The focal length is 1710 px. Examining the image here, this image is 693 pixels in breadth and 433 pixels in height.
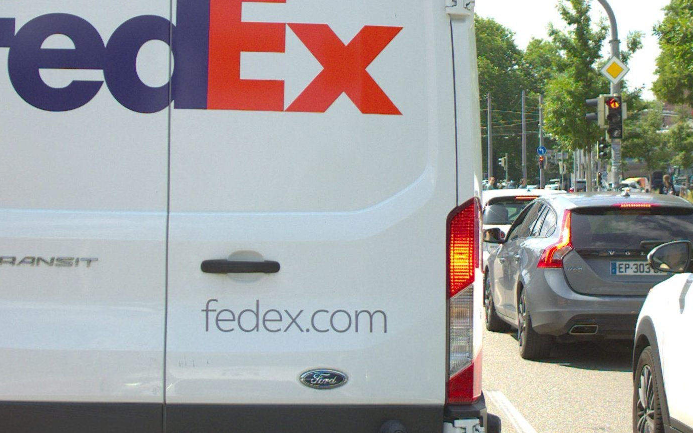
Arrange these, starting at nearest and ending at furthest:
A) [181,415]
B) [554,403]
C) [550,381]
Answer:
[181,415] → [554,403] → [550,381]

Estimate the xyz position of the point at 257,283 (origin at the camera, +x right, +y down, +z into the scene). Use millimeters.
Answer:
(-264, 196, 5083)

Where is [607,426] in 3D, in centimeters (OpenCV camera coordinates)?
(168, 134, 1108)

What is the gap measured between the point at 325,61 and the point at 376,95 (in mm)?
193

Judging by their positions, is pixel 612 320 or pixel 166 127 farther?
pixel 612 320

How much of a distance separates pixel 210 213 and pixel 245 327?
0.36 m

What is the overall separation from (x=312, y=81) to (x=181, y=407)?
105 centimetres

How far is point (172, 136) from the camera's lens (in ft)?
16.9

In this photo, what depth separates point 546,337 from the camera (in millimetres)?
14724

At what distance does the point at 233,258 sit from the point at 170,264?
0.63 feet

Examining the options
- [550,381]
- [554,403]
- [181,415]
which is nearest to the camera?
[181,415]

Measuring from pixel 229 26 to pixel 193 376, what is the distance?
1.06 metres

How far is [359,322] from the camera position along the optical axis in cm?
514

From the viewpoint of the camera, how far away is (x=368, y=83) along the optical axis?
5.24 metres

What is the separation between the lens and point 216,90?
5186 mm

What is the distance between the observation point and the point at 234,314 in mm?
5135

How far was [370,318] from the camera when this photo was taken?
5.19m

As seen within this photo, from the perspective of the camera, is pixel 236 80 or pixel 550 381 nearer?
pixel 236 80

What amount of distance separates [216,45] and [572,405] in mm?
7426

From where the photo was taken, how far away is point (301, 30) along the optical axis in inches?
205

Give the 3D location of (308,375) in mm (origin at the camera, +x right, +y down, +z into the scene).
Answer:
(-113, 470, 5117)

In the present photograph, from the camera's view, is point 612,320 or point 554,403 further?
point 612,320

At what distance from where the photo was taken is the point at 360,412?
16.8ft
